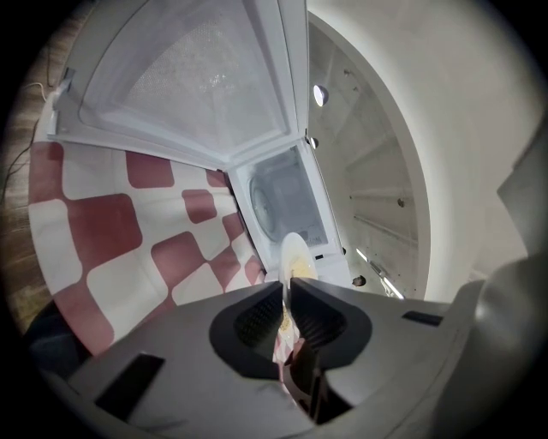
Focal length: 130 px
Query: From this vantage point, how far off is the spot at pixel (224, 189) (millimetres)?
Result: 332 mm
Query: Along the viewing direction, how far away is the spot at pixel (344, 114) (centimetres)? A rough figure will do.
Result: 248 cm
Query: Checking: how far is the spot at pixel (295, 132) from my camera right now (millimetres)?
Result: 240 mm
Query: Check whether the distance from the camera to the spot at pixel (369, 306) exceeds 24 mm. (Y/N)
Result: Y
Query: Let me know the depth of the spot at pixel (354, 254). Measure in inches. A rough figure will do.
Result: 180 in
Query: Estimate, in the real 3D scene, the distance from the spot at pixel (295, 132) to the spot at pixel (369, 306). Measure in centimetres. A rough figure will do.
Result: 29 cm
